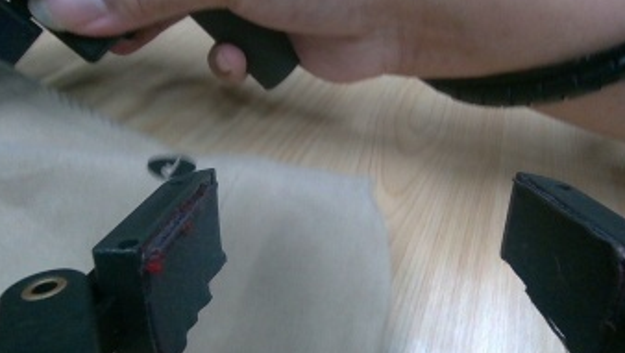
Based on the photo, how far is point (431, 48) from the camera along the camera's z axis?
0.143 m

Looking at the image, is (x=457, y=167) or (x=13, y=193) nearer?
(x=13, y=193)

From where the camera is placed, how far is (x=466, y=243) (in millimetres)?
169

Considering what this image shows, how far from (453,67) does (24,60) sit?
0.221 metres

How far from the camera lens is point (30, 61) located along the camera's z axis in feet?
0.724

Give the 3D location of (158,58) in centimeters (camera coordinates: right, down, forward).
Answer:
(-8.9, -6.9, 23.7)

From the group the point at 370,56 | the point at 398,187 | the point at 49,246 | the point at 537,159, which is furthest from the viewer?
the point at 537,159

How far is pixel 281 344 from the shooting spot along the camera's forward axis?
11.1cm

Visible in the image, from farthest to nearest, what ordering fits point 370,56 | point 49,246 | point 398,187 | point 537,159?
point 537,159, point 398,187, point 370,56, point 49,246

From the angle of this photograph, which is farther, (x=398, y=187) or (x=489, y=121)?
(x=489, y=121)

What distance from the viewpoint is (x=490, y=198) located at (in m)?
0.189

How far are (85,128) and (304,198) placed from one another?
100mm

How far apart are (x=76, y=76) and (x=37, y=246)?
0.420 ft

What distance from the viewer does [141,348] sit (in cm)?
6.3

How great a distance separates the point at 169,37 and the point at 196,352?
20.7cm

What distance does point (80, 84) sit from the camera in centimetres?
21.3

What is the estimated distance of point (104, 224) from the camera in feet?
0.436

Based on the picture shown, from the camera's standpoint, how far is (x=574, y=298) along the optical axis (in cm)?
7.6

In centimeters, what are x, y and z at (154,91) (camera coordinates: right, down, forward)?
(-8.3, -4.5, 21.5)

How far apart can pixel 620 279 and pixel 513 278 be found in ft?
0.335

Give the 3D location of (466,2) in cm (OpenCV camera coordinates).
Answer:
(4.9, -5.5, 12.7)

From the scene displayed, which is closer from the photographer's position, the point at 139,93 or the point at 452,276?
the point at 452,276

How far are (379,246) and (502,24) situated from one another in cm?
9.1
